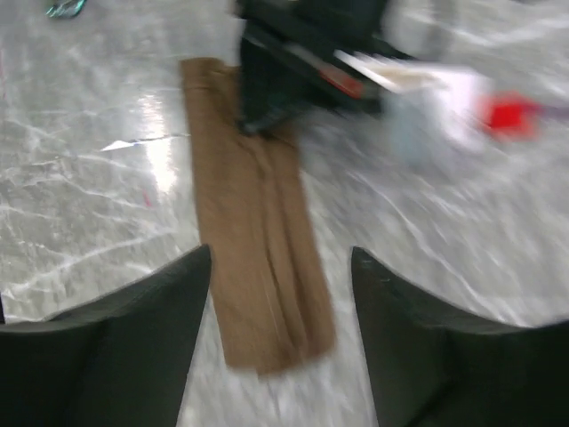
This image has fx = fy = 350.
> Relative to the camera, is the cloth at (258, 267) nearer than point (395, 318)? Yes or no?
no
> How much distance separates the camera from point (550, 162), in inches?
12.2 inches
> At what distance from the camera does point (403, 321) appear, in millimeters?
78 millimeters
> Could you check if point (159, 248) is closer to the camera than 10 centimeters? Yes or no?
no
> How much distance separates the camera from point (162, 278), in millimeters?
104 millimeters
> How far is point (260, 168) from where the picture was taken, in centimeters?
28.4 centimeters
